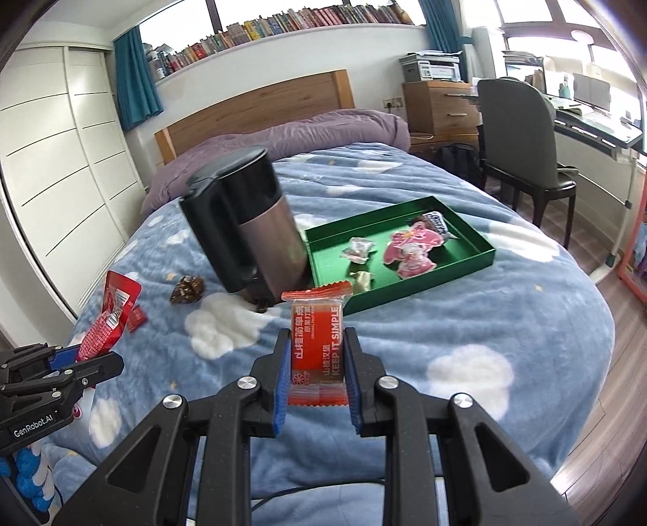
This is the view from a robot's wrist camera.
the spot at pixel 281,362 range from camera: 0.091 metres
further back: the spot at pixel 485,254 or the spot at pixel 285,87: The spot at pixel 285,87
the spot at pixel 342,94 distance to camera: 1.497 metres
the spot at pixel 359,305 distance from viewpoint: 0.345 metres
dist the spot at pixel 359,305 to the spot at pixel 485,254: 0.218 metres
